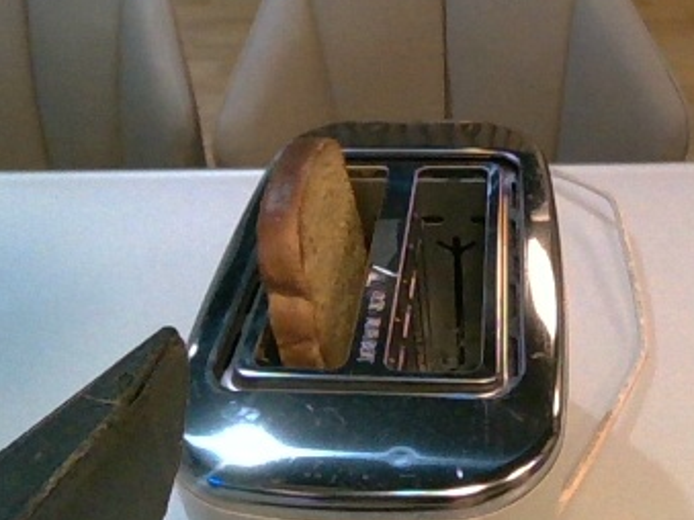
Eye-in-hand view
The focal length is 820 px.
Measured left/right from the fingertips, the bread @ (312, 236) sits 0.069 m left.
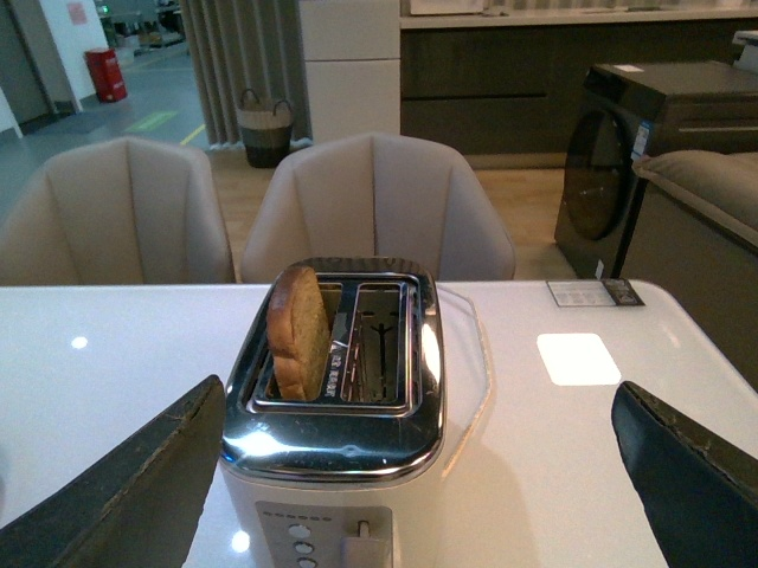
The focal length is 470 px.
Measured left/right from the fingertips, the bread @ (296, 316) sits 0.069 m left.
